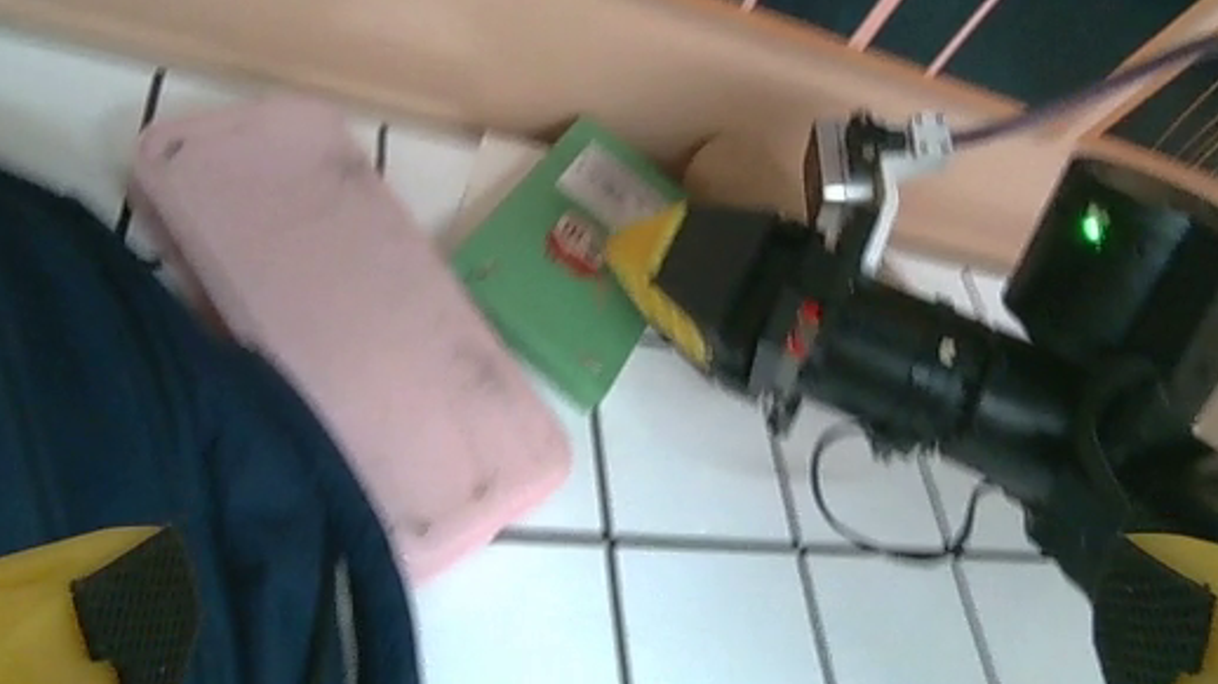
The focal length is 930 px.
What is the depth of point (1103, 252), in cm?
31.0
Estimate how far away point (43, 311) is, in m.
0.243
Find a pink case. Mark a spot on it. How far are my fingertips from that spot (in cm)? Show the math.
Where the fingertips would meet: pixel (644, 578), depth ≈ 9.4 cm
Pink case: pixel (330, 330), depth ≈ 34.5 cm
Forward = object depth - fingertip depth = 34.5 - 9.4 = 25.1 cm
Right of the fingertips ≈ -11.3 cm
Down from the fingertips ≈ -0.1 cm
Distance = √(forward² + right² + down²) = √(25.1² + (-11.3)² + (-0.1)²) = 27.5 cm
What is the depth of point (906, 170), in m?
0.384
